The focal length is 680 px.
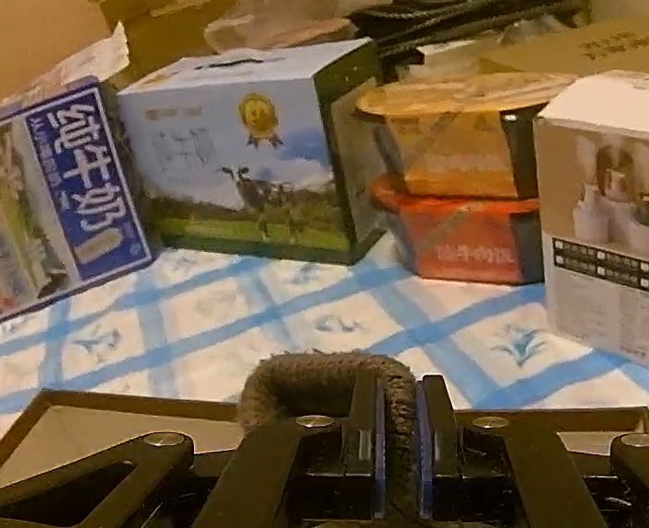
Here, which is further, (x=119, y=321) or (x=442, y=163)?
(x=119, y=321)

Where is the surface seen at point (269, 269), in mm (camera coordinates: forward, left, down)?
(729, 58, 7)

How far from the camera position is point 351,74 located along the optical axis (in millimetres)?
654

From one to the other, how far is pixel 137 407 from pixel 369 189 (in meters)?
0.38

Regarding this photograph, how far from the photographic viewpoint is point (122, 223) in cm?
77.8

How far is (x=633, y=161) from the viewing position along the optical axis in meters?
0.40

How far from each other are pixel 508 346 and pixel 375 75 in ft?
1.04

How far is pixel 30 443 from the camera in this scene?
37.9 cm

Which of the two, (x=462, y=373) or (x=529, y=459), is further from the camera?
(x=462, y=373)

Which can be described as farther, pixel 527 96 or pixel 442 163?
pixel 442 163

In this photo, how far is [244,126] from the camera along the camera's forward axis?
67.9cm

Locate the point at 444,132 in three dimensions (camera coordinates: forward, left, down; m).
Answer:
(0.550, -0.097, -0.107)

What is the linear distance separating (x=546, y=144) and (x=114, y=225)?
514 mm

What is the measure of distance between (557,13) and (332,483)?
1.23 m

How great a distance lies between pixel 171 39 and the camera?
1152 mm

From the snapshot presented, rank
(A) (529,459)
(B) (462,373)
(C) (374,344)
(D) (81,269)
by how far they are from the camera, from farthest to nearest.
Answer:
(D) (81,269), (C) (374,344), (B) (462,373), (A) (529,459)

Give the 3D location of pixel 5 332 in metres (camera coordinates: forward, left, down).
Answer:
(0.734, 0.369, 0.082)

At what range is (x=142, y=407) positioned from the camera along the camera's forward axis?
37.8 centimetres

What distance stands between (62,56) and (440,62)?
819 millimetres

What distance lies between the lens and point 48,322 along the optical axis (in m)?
0.73

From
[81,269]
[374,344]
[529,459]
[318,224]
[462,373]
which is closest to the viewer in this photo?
[529,459]

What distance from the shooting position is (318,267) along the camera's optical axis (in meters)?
0.71

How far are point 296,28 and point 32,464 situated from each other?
0.89m
